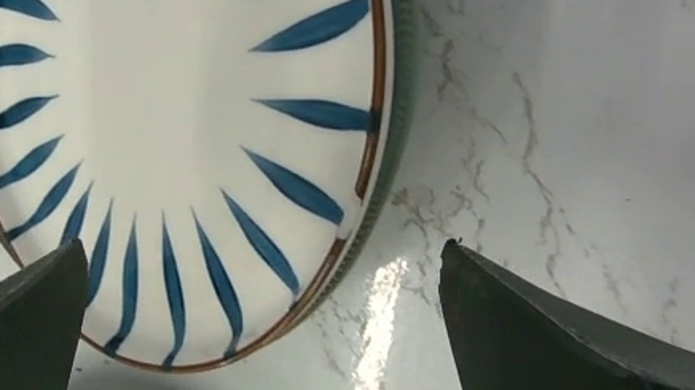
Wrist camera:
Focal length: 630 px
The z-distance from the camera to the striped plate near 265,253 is 7.4 inches.
